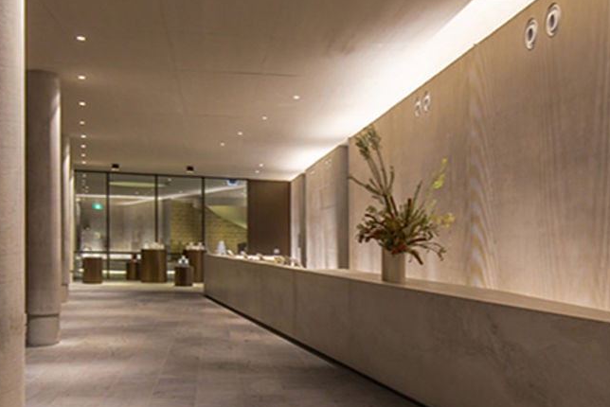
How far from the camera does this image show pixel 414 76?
8.59 m

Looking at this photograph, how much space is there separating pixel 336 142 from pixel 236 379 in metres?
9.42

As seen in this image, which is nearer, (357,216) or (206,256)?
(357,216)

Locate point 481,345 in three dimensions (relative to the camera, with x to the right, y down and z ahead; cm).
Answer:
(117, 94, 405)

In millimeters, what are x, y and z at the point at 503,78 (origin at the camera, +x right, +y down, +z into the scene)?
(1942, -1220, 6143)

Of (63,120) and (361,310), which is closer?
(361,310)

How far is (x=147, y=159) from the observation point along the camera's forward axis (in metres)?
17.1

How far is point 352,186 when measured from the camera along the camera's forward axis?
41.8 ft

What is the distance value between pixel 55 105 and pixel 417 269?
536 centimetres

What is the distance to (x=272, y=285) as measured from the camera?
9055mm

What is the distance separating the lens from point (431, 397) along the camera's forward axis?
4572 millimetres

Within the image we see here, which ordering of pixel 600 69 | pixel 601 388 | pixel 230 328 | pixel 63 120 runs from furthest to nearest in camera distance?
pixel 63 120, pixel 230 328, pixel 600 69, pixel 601 388

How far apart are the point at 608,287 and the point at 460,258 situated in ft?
8.86

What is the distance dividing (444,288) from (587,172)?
1.42 m

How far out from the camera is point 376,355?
5508 mm

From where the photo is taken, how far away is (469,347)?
13.7ft

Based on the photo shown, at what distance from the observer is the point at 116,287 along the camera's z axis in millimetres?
17779

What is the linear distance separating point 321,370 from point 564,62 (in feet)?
11.7

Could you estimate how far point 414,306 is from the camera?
490 centimetres

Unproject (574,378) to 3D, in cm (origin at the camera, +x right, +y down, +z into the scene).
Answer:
(145, 94, 328)

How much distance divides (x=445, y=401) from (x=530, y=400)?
921 mm

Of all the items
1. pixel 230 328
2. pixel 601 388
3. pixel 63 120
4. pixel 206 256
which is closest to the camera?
pixel 601 388

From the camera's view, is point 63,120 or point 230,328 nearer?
point 230,328
